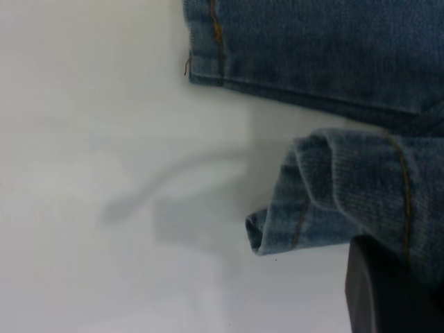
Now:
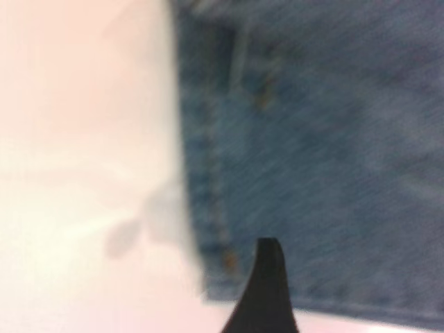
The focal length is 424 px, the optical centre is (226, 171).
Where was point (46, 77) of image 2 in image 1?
out of view
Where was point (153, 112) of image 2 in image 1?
out of view
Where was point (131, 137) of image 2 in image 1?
out of view
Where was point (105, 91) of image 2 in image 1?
out of view
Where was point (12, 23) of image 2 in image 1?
out of view
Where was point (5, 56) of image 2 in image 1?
out of view
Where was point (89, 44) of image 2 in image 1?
out of view
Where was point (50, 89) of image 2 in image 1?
out of view
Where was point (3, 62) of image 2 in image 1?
out of view
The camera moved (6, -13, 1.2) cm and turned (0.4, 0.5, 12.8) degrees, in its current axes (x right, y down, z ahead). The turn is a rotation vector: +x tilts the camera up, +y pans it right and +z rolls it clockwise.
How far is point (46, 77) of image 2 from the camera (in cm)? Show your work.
In image 1: out of view, so can't triangulate
Depth by eye: about 21.7 cm
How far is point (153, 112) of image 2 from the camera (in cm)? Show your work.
In image 1: out of view, so can't triangulate
Depth by eye: about 21.5 cm
